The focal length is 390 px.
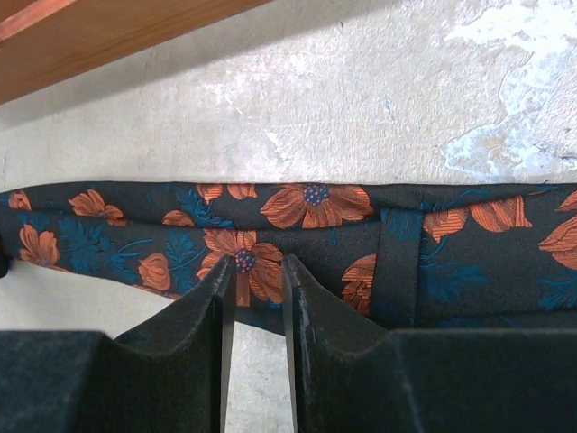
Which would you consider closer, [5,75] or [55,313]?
[5,75]

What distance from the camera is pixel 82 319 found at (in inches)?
8.83

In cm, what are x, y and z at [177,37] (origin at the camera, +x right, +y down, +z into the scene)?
(-5.0, -8.0, 17.2)

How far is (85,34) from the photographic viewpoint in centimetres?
15.7

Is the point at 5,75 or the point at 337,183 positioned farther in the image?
the point at 5,75

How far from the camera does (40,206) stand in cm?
21.5

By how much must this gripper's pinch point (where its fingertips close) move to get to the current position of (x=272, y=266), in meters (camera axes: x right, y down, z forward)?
(0.005, 0.002, 0.005)

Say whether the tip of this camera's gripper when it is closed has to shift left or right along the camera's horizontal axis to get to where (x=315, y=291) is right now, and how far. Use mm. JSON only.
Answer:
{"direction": "right", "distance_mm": 19}

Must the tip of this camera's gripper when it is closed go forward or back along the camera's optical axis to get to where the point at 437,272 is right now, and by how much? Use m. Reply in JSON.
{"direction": "back", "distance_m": 0.020}

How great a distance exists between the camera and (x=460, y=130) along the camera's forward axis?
0.415ft

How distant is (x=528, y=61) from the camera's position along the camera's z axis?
0.383ft

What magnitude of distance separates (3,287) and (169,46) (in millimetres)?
215

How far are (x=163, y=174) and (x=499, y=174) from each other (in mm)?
138

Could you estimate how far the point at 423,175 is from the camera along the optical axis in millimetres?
133

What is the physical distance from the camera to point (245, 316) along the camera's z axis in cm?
16.4

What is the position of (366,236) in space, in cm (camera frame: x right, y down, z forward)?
(2.7, 0.7, 13.8)

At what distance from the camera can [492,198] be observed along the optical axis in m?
0.122

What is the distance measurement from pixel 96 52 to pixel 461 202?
16.9 cm

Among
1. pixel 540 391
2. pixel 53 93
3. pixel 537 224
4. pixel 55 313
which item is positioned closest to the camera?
pixel 540 391

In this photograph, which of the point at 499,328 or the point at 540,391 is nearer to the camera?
the point at 540,391

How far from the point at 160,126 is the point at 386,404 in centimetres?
16.9

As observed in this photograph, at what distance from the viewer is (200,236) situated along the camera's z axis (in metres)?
0.168

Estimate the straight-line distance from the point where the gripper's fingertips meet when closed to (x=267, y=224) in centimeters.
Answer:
1.7

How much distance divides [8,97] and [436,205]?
248 mm

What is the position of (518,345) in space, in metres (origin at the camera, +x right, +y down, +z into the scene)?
(0.020, 0.011, 0.034)

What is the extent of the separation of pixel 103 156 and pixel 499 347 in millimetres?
208

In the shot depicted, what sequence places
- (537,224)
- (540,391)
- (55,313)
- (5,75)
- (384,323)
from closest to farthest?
(540,391) → (537,224) → (384,323) → (5,75) → (55,313)
